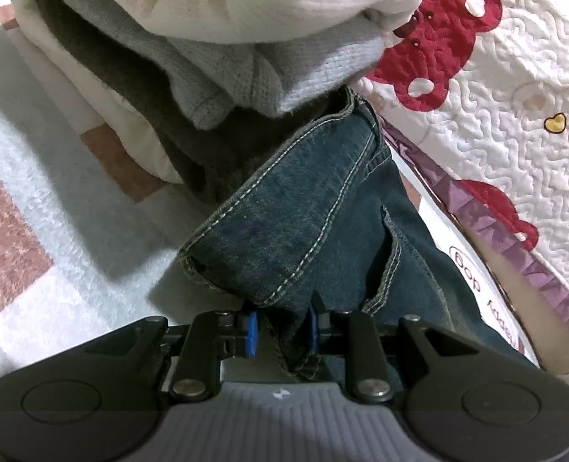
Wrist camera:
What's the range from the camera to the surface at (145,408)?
Approximately 5.2 cm.

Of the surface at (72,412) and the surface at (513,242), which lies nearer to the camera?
The surface at (72,412).

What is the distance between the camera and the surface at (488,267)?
Approximately 47.8 cm.

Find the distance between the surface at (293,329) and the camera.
Approximately 12.9 cm.

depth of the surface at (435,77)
Approximately 38.4 cm.

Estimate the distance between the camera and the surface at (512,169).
Approximately 38.6 cm.

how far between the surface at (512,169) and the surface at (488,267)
Approximately 18.5 cm.

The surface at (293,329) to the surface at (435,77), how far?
Approximately 42.9 cm.

